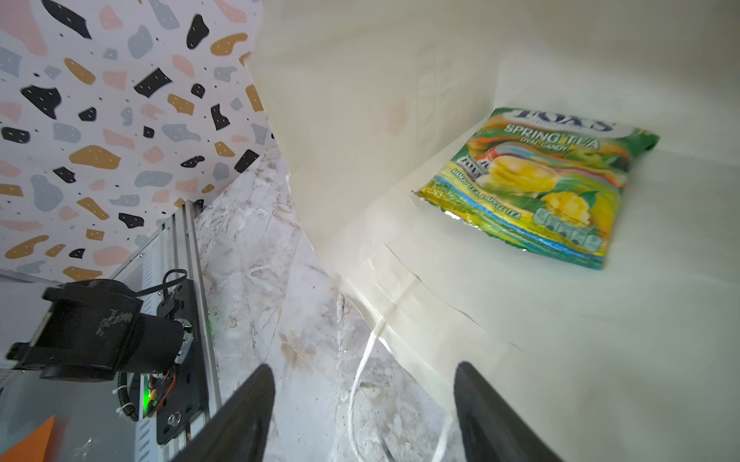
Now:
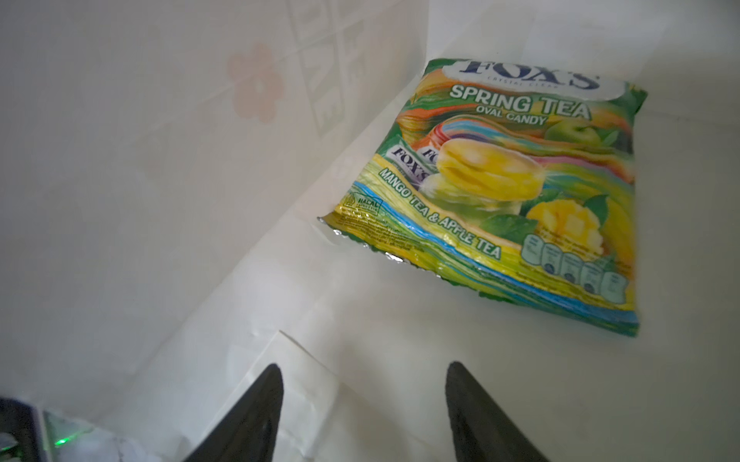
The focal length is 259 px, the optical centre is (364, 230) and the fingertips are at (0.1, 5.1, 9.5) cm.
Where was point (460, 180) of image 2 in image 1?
[502, 179]
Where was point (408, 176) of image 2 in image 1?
[469, 174]
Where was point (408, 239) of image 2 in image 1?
[464, 208]
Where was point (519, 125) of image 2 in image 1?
[548, 150]
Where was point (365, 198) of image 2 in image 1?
[440, 184]
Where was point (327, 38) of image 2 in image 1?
[431, 96]
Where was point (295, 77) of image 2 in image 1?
[413, 116]
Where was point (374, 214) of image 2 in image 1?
[445, 192]
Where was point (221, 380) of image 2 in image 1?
[356, 257]
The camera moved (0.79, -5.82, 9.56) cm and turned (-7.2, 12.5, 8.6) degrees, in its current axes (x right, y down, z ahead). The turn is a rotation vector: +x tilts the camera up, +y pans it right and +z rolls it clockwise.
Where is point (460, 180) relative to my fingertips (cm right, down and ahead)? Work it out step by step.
Match in image 1: (502, 179)
Lens distortion: small
With the camera's turn undone = (502, 179) rotated by (7.2, -12.5, -8.6) degrees = (429, 135)
Parallax in y = 135 - 180 = -45 px
Pixels from centre = 135 - 230 = -95 px
Depth = (focal length * move down - pixels from centre * move ahead) / parallax = (259 * (-5.82) - (-95) * 9.56) / (-45) = (-1507.38 - (-908.2)) / (-45) = -599.18 / (-45) = 13.3 cm
Right of the camera ≈ 4.9 cm
Down from the camera ≈ -2.4 cm
From the fingertips = (right, down, depth) - fingertips = (4.9, -2.4, 13.3) - (0.1, 5.1, 9.5) = (4.8, -7.5, 3.8) cm
Would closing now pinch that exact spot? no
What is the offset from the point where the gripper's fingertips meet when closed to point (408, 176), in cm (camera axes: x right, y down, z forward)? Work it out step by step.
Match in image 1: (469, 174)
Lens distortion: small
With the camera's turn undone = (469, 174) rotated by (7.2, -12.5, -8.6) degrees = (399, 132)
Parallax in y = 132 - 176 = -44 px
Pixels from centre = 132 - 230 = -98 px
Depth = (focal length * move down - pixels from centre * move ahead) / parallax = (259 * (-5.82) - (-98) * 9.56) / (-44) = (-1507.38 - (-936.88)) / (-44) = -570.5 / (-44) = 13.0 cm
Right of the camera ≈ 2.2 cm
Down from the camera ≈ -2.5 cm
From the fingertips = (right, down, depth) - fingertips = (2.2, -2.5, 13.0) - (0.1, 5.1, 9.5) = (2.1, -7.6, 3.5) cm
Would closing now pinch that exact spot? no
